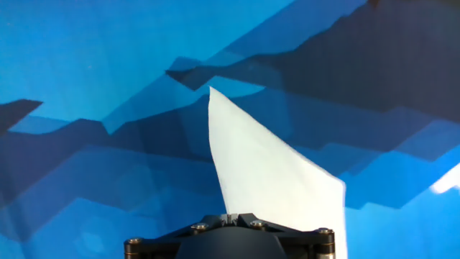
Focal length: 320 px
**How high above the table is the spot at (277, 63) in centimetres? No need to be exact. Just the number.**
0

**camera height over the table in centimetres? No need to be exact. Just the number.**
50

